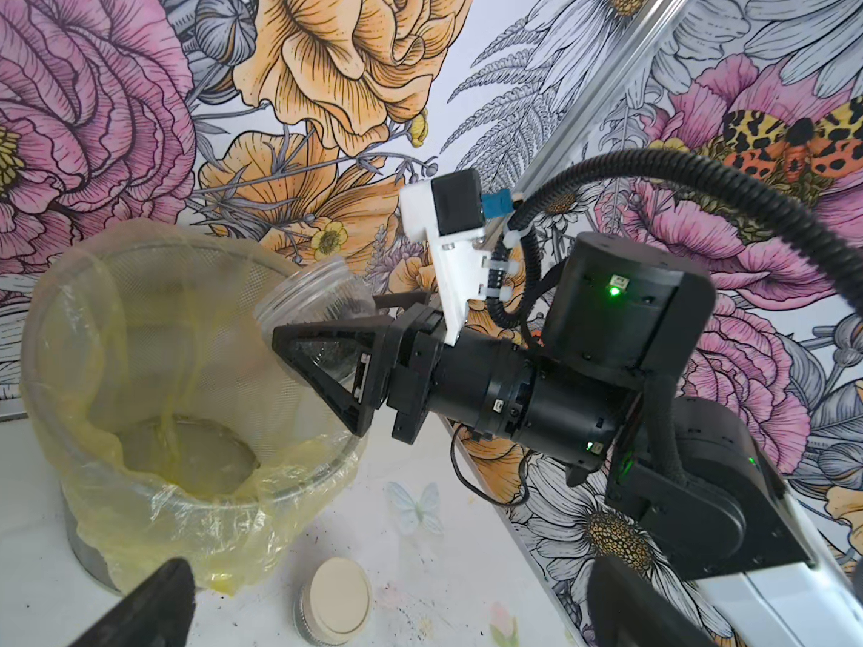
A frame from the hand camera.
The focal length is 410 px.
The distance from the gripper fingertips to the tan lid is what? about 418 mm
